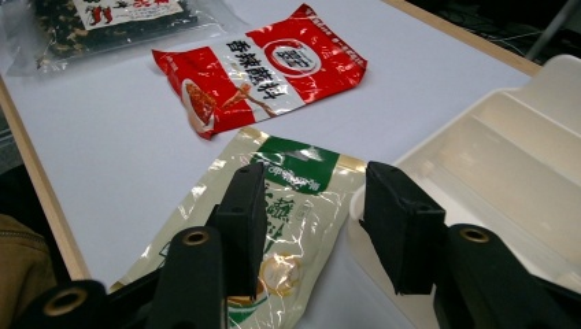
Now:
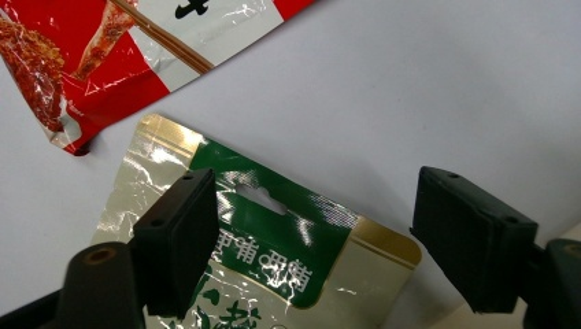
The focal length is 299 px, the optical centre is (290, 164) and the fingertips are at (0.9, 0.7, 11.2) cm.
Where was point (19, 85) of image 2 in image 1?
[197, 107]
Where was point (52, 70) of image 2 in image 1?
[212, 104]
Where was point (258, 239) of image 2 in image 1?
[294, 171]
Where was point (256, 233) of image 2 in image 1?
[293, 169]
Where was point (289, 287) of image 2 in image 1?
[309, 189]
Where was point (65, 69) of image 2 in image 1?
[216, 105]
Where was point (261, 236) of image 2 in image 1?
[295, 170]
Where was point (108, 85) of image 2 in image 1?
[234, 111]
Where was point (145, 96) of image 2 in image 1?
[246, 120]
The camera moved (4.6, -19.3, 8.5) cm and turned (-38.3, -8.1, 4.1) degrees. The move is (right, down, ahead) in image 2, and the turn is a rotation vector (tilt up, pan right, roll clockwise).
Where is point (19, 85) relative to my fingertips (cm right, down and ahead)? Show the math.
In image 1: (197, 107)
Lens distortion: small
With the camera's turn undone = (197, 107) rotated by (38.3, 8.1, -4.1) degrees = (196, -160)
Disparity in y = -160 − 85 = -245 px
Pixels from centre = -160 − 164 = -324 px
Depth = (focal length × move down − pixels from centre × move ahead) / disparity = (299 × (-19.3) − (-324) × 8.5) / (-245) = (-5770.7 − (-2754)) / (-245) = -3016.7 / (-245) = 12.3 cm
Right of the camera = (x − centre x) × depth / focal length = (19 − 290) × 12.3 / 299 = -11.1 cm
Down from the camera = (y − centre y) × depth / focal length = (85 − 164) × 12.3 / 299 = -3.2 cm
From the fingertips = (right, down, depth) − fingertips = (-11.1, -3.2, 12.3) − (0.9, 0.7, 11.2) = (-12.0, -3.9, 1.1) cm
Would closing now pinch that exact spot? no
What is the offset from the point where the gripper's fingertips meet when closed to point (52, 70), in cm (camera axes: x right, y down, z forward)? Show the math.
In image 1: (212, 104)
Lens distortion: small
With the camera's turn undone = (212, 104) rotated by (38.3, 8.1, -4.1) degrees = (216, -170)
Disparity in y = -170 − 70 = -240 px
Pixels from centre = -170 − 164 = -334 px
Depth = (focal length × move down − pixels from centre × move ahead) / disparity = (299 × (-19.3) − (-334) × 8.5) / (-240) = (-5770.7 − (-2839)) / (-240) = -2931.7 / (-240) = 12.2 cm
Right of the camera = (x − centre x) × depth / focal length = (52 − 290) × 12.2 / 299 = -9.7 cm
Down from the camera = (y − centre y) × depth / focal length = (70 − 164) × 12.2 / 299 = -3.8 cm
From the fingertips = (right, down, depth) − fingertips = (-9.7, -3.8, 12.2) − (0.9, 0.7, 11.2) = (-10.6, -4.5, 1.0) cm
Would closing now pinch that exact spot? no
